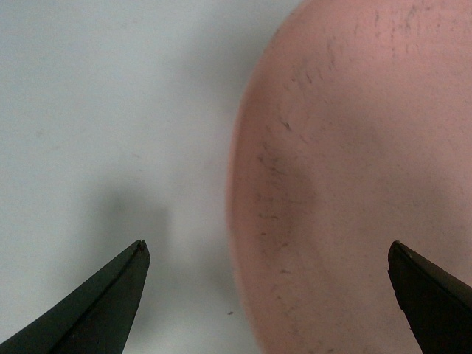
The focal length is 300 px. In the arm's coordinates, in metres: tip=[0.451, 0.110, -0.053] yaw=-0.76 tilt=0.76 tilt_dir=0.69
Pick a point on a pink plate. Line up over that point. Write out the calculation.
Pink plate: at (351, 153)
Where the gripper would land: (252, 244)
Error right in the image ≈ 0.046 m
Error up in the image ≈ 0.041 m
Image right, in the arm's axes = (cos(yaw), sin(yaw)) = (cos(-0.76), sin(-0.76)) = (0.725, -0.689)
Image up, in the arm's axes = (-sin(yaw), cos(yaw)) = (0.689, 0.725)
Move = error right × image right + error up × image up = 0.046 × (0.725, -0.689) + 0.041 × (0.689, 0.725) = (0.062, -0.002) m
Goal = tip + move = (0.451, 0.110) + (0.062, -0.002) = (0.513, 0.108) m
Length of the move = √(0.062² + (-0.002)²) = 0.062 m
Already lined up (within 0.02 m)? 0.062 ≥ 0.02, so no
